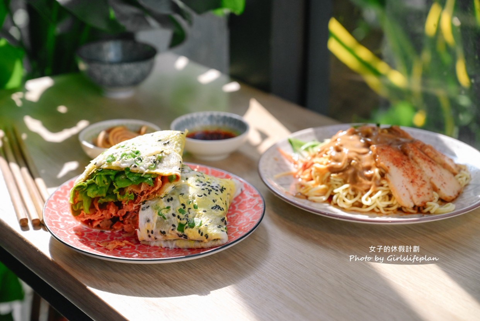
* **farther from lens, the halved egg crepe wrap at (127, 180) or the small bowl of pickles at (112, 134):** small bowl of pickles
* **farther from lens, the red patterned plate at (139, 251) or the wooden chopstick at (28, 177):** wooden chopstick
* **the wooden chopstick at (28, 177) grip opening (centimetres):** 0.8
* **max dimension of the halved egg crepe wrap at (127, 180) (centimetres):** 12.3
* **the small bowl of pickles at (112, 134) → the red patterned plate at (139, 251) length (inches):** 8.1
